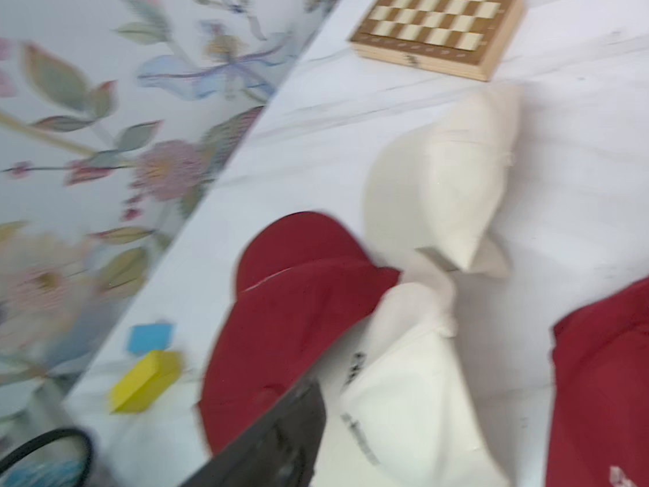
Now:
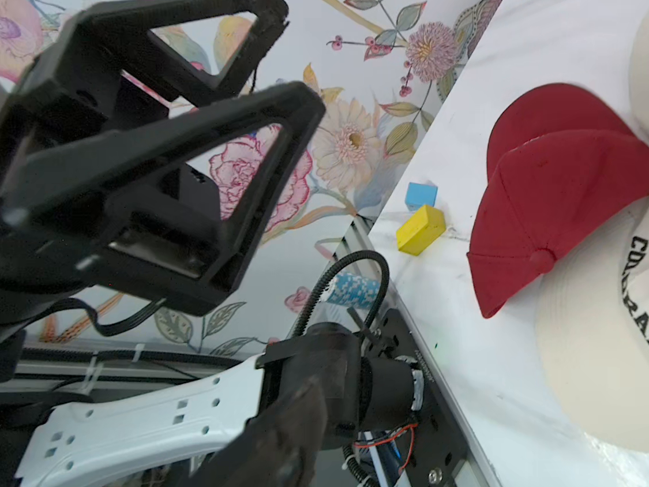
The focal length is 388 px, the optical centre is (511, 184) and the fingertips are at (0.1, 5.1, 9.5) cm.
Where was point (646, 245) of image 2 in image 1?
[364, 360]
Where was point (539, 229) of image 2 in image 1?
[266, 367]
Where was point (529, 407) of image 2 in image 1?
out of view
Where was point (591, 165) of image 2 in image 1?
[316, 300]
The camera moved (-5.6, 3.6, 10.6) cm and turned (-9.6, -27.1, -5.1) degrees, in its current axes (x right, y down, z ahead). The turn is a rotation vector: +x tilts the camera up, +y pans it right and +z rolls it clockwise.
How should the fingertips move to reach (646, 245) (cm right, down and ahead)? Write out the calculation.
Match in image 1: (364, 360)
Lens distortion: small
With the camera's turn undone = (364, 360) rotated by (9.6, 27.1, 5.1) degrees = (546, 273)
Disparity in x = 546 - 646 = -100 px
Pixels from centre = 546 - 511 = 35 px
Depth = (focal length * move right - pixels from centre * move ahead) / disparity = (388 * (-5.6) - 35 * 10.6) / (-100) = (-2172.8 - 371) / (-100) = -2543.8 / (-100) = 25.4 cm
Right of the camera: about 8.9 cm
Down from the camera: about 3.8 cm
Offset = (right, down, depth) - fingertips = (8.9, 3.8, 25.4) - (0.1, 5.1, 9.5) = (8.8, -1.3, 15.9) cm
Between the fingers? no
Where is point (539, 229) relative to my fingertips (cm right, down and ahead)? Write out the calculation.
Match in image 1: (266, 367)
Lens distortion: small
With the camera's turn undone = (266, 367) rotated by (9.6, 27.1, 5.1) degrees = (473, 261)
Disparity in x = 473 - 539 = -66 px
Pixels from centre = 473 - 511 = -38 px
Depth = (focal length * move right - pixels from centre * move ahead) / disparity = (388 * (-5.6) - (-38) * 10.6) / (-66) = (-2172.8 - (-402.8)) / (-66) = -1770 / (-66) = 26.8 cm
Right of the camera: about 1.9 cm
Down from the camera: about 2.9 cm
Offset = (right, down, depth) - fingertips = (1.9, 2.9, 26.8) - (0.1, 5.1, 9.5) = (1.8, -2.2, 17.3) cm
Between the fingers? no
